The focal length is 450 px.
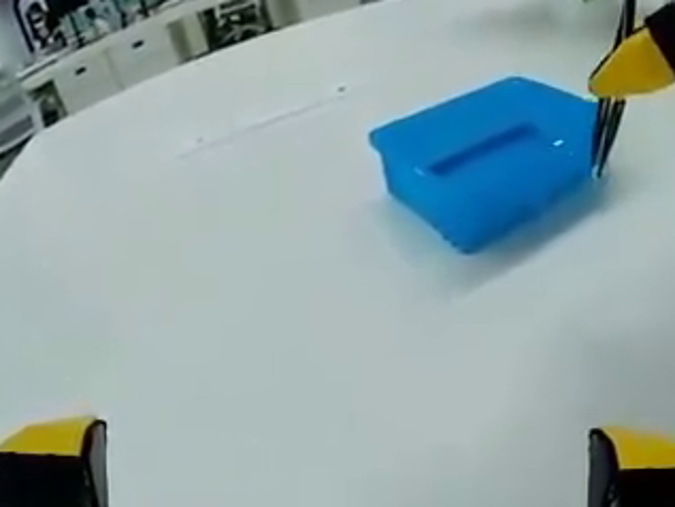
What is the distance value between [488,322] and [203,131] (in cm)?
47.6

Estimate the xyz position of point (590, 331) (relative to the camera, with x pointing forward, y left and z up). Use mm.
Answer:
(223, -142, -47)

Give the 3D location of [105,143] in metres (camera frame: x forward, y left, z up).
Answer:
(0.668, 0.394, 0.176)

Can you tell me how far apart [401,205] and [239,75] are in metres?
0.537

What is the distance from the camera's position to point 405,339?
256 mm

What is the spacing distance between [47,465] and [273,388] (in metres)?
0.185

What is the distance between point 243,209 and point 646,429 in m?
0.353

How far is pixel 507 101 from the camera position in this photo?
369 millimetres

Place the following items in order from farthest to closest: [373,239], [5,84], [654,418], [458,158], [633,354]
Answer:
[5,84] → [458,158] → [373,239] → [633,354] → [654,418]

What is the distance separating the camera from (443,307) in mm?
267

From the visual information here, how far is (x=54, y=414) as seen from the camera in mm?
265

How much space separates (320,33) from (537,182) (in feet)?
2.374

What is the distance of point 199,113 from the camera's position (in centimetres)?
64.2

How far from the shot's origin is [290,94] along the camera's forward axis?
23.55 inches

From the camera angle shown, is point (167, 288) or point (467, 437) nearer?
point (467, 437)

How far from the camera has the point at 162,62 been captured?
2245 millimetres

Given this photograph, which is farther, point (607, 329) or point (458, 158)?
point (458, 158)

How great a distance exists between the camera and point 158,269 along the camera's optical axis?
365 millimetres

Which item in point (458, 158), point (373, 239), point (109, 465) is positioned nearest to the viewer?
point (109, 465)

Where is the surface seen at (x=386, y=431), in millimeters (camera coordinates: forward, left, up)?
(216, -24, -91)

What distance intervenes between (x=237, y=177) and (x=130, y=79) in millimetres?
2266

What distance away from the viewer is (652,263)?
241 mm

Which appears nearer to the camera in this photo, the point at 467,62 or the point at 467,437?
the point at 467,437
